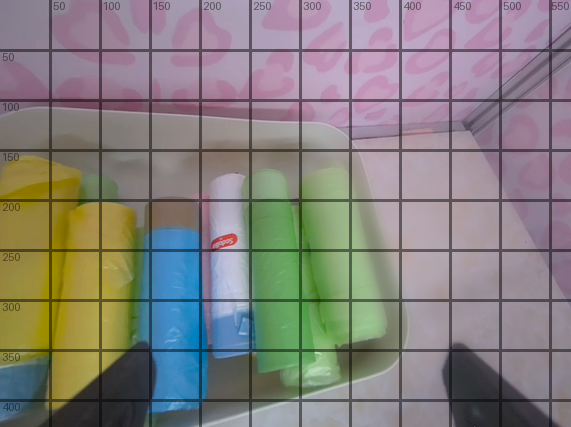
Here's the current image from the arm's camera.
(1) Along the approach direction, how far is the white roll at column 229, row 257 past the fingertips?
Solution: approx. 0.14 m
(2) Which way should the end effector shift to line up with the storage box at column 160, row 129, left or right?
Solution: left
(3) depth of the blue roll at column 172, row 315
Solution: approx. 0.22 m
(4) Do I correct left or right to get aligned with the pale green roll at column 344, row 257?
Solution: right
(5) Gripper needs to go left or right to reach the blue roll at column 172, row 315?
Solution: left
